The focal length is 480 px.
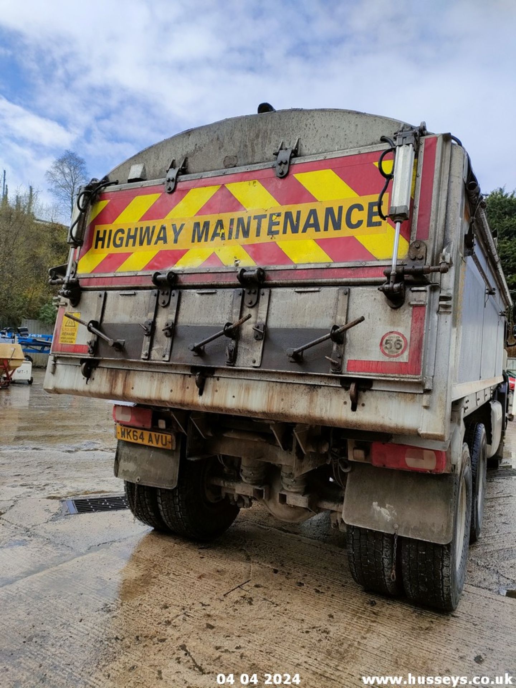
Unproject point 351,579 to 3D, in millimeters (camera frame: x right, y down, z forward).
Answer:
(630, 1585, 3219)

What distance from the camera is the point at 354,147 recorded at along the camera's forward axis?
2.59 meters

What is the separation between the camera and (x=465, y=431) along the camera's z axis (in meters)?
3.75

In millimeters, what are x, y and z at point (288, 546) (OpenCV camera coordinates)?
(239, 1584, 3734)

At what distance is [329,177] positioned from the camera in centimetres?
259

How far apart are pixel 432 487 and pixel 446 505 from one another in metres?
0.11

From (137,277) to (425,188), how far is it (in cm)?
173

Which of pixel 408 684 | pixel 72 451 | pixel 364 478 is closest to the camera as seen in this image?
pixel 408 684

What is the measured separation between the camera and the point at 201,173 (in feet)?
9.75

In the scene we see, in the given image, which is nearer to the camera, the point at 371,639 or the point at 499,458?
the point at 371,639

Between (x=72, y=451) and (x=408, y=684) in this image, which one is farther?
(x=72, y=451)

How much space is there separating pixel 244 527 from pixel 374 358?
250cm

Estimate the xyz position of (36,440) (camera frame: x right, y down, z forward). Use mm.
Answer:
(-3362, 1459, 7258)

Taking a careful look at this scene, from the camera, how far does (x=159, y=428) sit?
3270 mm

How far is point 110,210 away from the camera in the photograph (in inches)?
126

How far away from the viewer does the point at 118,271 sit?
307 cm

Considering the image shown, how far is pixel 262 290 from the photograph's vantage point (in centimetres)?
259

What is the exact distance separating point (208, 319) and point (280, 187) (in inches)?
33.2

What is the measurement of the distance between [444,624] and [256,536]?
1.63m

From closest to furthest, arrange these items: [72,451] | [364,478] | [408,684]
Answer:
1. [408,684]
2. [364,478]
3. [72,451]

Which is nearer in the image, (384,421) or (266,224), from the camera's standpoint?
(384,421)

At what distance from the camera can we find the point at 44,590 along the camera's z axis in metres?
2.82

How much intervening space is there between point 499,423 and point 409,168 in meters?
4.30
